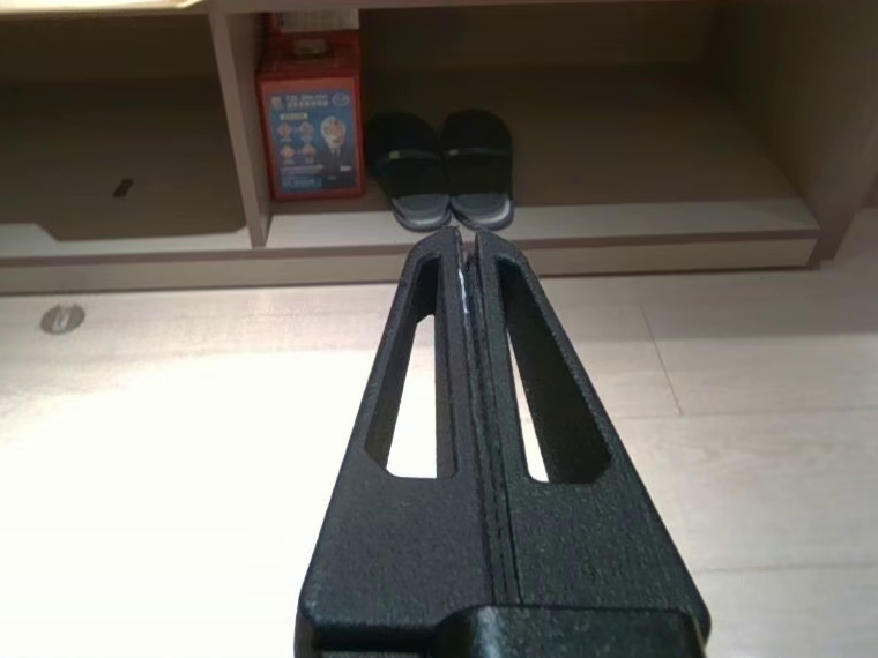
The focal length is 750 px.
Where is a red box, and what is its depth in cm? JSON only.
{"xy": [311, 61], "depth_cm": 102.1}
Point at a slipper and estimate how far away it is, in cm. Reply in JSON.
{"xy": [403, 146], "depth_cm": 114.3}
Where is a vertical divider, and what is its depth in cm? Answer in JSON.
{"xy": [235, 27], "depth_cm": 86.2}
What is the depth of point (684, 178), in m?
1.144
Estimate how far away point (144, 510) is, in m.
0.826
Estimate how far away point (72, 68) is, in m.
1.372
